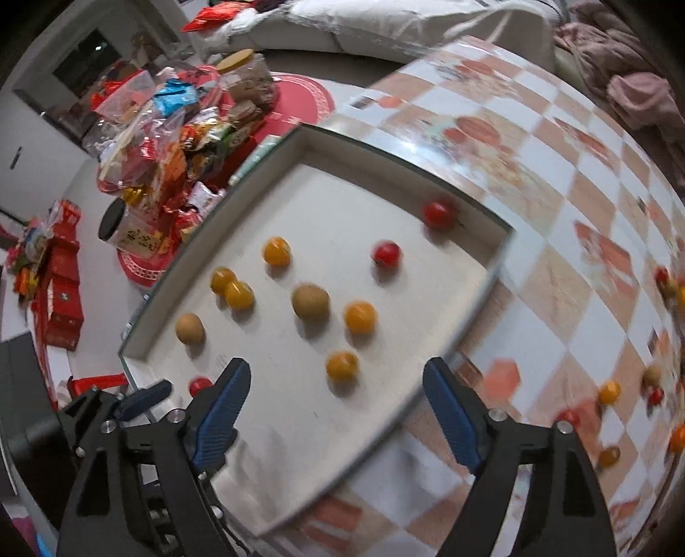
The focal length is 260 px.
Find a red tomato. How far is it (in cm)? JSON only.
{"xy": [386, 254], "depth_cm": 17.7}
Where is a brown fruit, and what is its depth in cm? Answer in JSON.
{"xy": [310, 298], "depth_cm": 17.0}
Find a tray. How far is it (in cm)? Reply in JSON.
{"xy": [326, 192], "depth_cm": 22.1}
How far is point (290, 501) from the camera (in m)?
0.156
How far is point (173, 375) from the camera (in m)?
0.204
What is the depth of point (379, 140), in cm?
23.0
